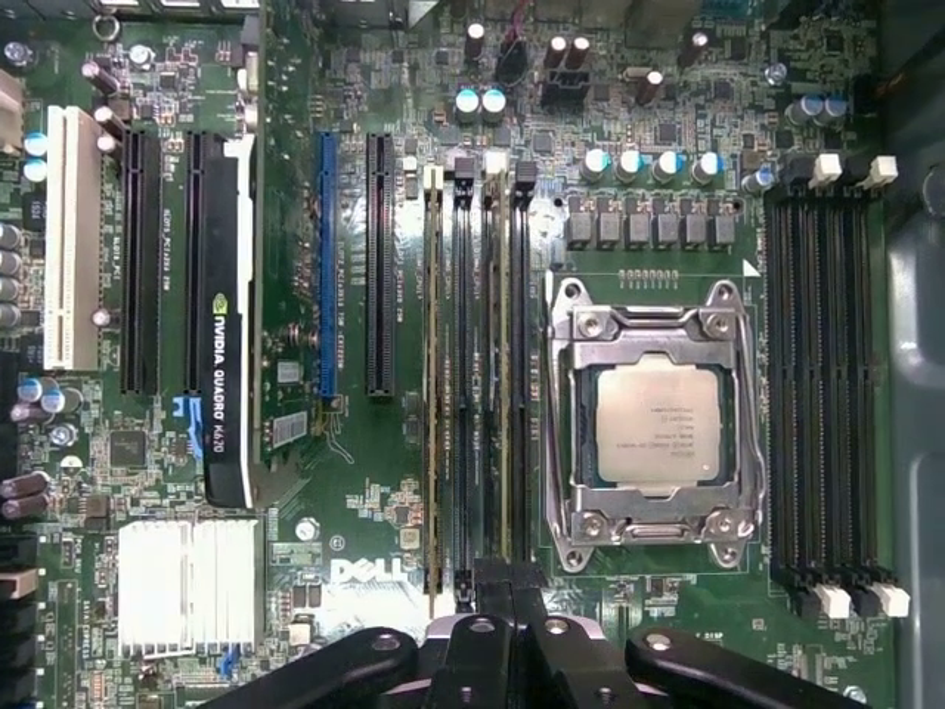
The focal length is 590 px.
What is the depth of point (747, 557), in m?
0.210
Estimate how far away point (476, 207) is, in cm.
20.4
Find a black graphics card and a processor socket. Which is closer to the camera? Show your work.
Black graphics card: pixel (223, 296), depth ≈ 13.5 cm
Processor socket: pixel (657, 423), depth ≈ 20.2 cm
Depths: 13.5 < 20.2
Closer to the camera: black graphics card
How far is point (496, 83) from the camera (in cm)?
21.0
